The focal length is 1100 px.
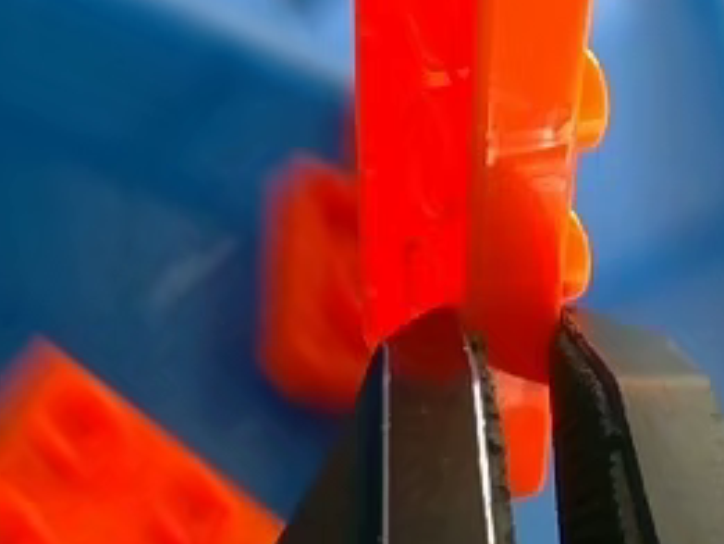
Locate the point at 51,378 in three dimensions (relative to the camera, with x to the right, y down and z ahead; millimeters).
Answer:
(-33, 11, 116)

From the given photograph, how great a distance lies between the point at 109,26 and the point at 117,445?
0.065m

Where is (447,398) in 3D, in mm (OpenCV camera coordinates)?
(6, 9, 79)

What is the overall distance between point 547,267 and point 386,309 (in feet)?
0.130

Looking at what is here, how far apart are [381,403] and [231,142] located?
0.087m

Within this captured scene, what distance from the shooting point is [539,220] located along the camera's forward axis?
0.314ft

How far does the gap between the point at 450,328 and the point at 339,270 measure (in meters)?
0.063

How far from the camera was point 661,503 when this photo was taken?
6.7 cm

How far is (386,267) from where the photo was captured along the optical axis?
12.9cm

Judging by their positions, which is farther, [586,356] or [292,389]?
[292,389]

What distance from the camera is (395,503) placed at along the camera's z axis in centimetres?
6.8

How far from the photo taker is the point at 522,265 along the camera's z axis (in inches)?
3.82

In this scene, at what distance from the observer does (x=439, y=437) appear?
74 mm

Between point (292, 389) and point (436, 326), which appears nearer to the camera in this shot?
point (436, 326)

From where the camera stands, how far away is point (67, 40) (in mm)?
147

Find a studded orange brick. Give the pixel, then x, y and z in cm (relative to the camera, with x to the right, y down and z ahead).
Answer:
(472,76), at (0.9, -1.6, 9.2)

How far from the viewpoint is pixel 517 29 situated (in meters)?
0.089
